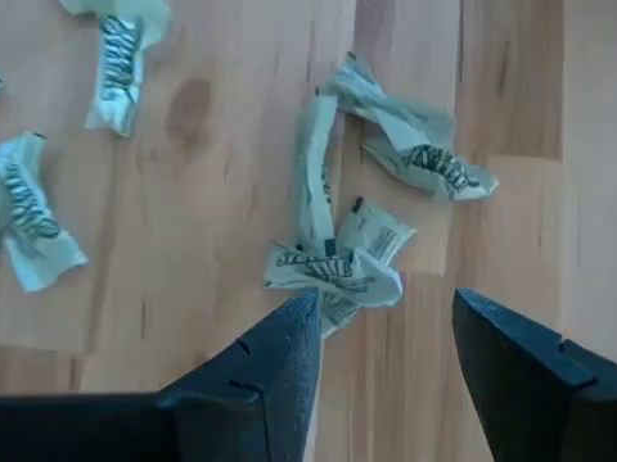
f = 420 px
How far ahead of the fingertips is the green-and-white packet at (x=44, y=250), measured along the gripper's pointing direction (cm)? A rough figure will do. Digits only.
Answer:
5
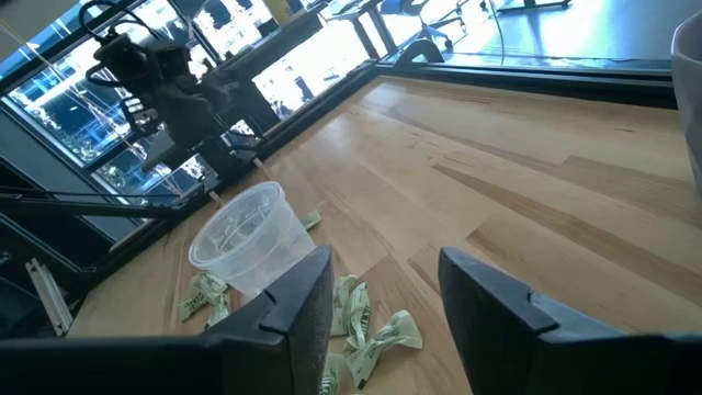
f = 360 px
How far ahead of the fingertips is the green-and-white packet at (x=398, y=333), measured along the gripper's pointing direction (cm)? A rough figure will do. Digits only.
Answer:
10
